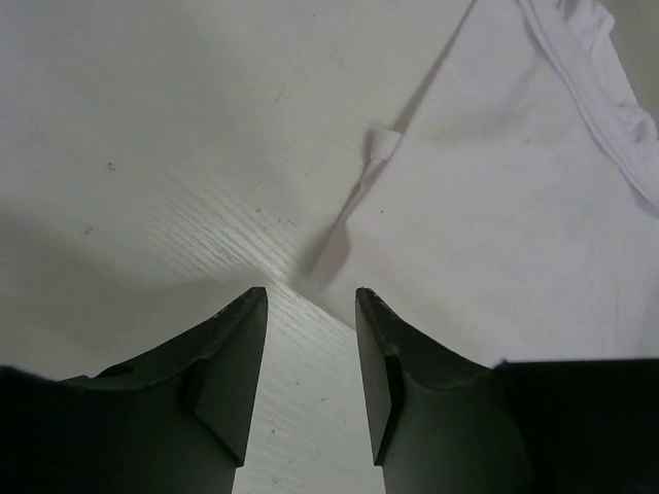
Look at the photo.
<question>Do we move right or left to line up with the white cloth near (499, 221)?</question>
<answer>My answer: right.</answer>
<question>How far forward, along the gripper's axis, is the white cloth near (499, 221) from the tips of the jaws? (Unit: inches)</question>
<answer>About 4.0 in, forward only.</answer>
